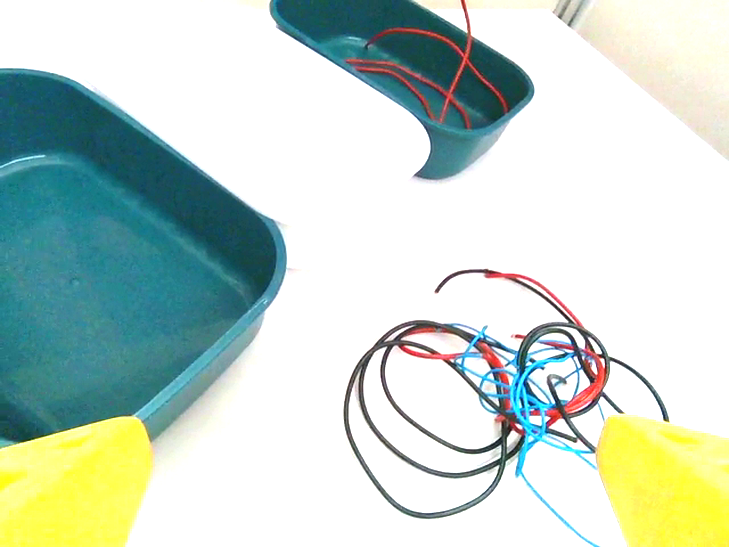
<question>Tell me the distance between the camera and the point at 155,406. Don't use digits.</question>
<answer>Eighteen centimetres</answer>
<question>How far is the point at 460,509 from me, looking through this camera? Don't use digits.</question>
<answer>Twenty-five centimetres</answer>
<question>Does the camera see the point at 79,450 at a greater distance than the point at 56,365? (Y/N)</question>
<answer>N</answer>
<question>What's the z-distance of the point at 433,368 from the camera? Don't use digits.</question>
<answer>Thirty centimetres</answer>
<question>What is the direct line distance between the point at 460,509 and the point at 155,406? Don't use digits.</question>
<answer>Seventeen centimetres</answer>
